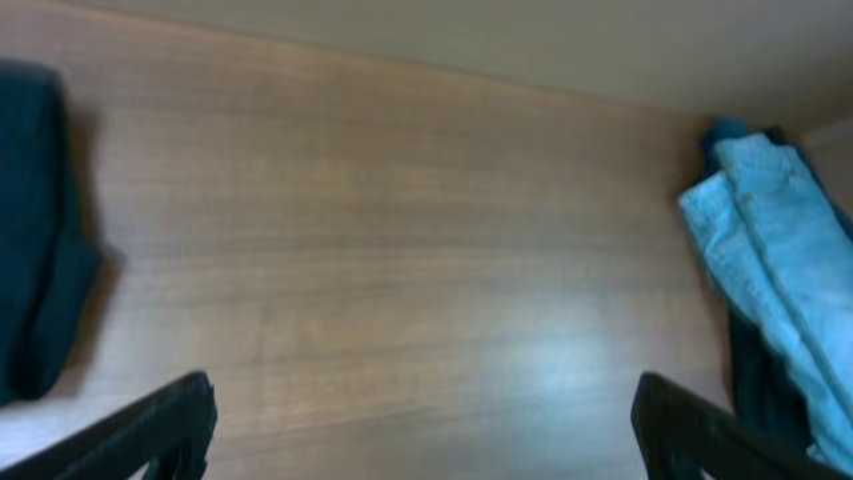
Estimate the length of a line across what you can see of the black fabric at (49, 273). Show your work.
True span ≈ 22.9 cm
Endpoints: (49, 71), (49, 387)
Apparent span = 387 - 71 = 316 px
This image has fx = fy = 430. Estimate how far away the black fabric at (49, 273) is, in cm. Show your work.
Depth = focal length * true span / apparent span = 430 * 22.9 / 316 = 31.2 cm
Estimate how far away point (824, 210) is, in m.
0.611
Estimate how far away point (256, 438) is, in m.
0.333
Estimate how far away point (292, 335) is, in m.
0.367
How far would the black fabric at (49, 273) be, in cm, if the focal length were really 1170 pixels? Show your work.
Depth = focal length * true span / apparent span = 1170 * 22.9 / 316 = 84.8 cm
